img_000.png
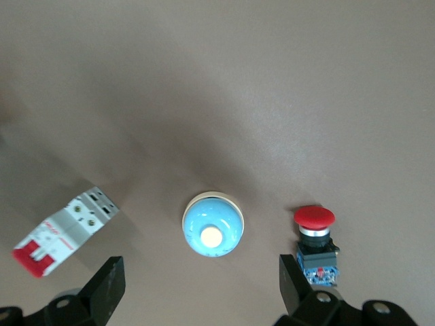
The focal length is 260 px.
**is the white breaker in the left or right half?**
Left.

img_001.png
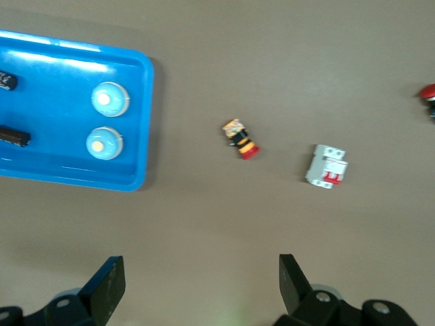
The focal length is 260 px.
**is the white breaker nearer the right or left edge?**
Right.

